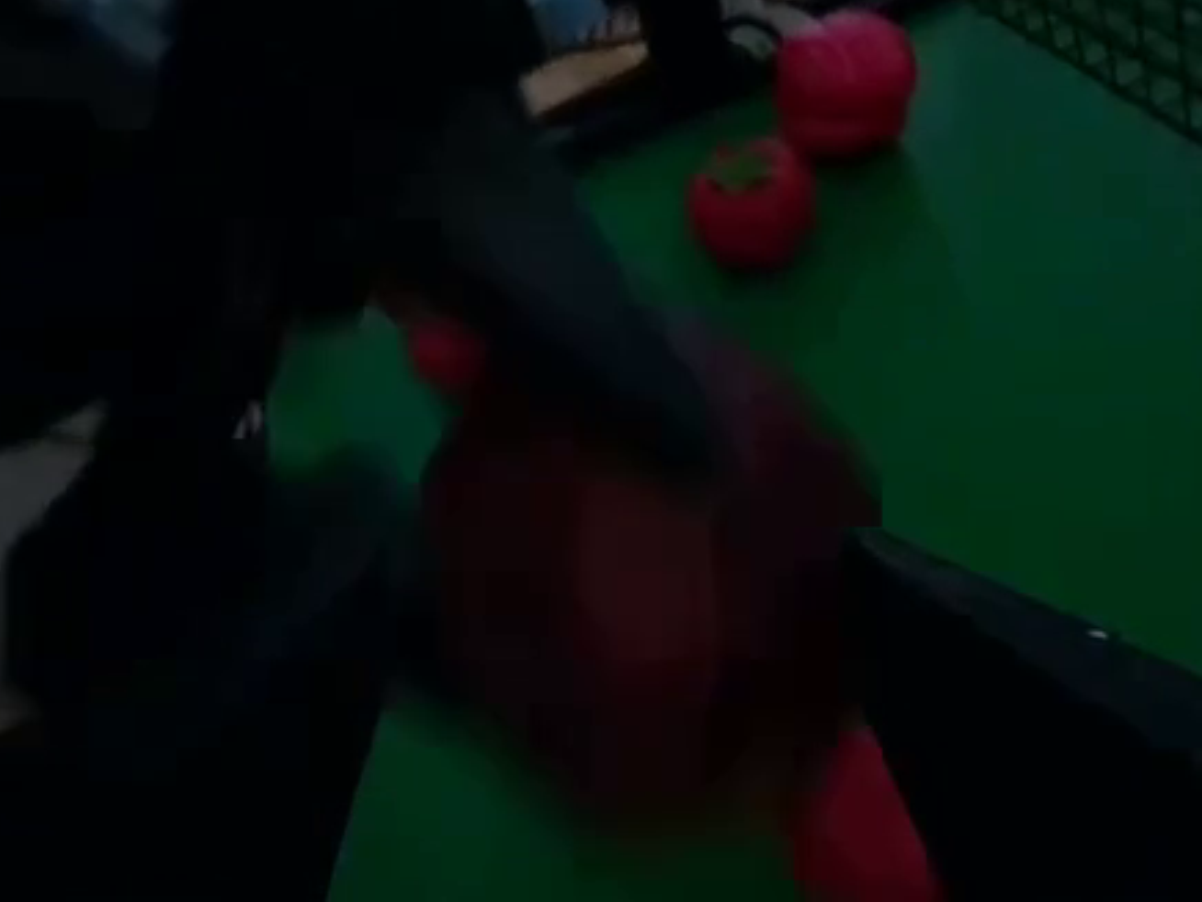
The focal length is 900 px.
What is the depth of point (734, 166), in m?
0.468
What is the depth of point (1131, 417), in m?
0.360
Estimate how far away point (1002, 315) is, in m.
0.415
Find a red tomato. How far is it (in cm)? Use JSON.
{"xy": [754, 194], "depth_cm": 46.1}
